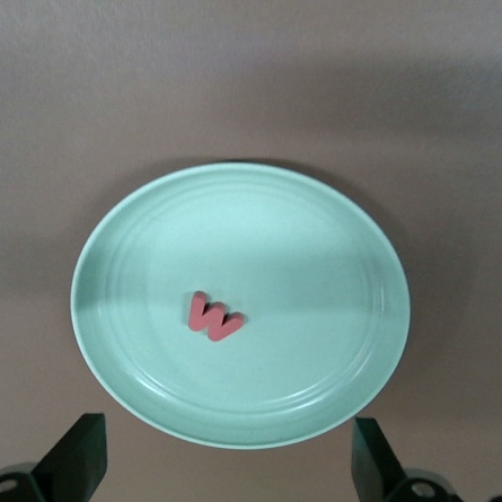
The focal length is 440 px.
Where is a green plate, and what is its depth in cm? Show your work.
Position in the image: (260, 237)
Opposite edges: (71, 305), (408, 305)
Span in the image = 408 - 71 = 337 px
True span: about 19.7 cm
Depth = focal length * true span / span in the image = 440 * 19.7 / 337 = 25.7 cm
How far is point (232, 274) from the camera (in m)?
0.268
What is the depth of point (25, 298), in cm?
28.3
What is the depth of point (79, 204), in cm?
25.4
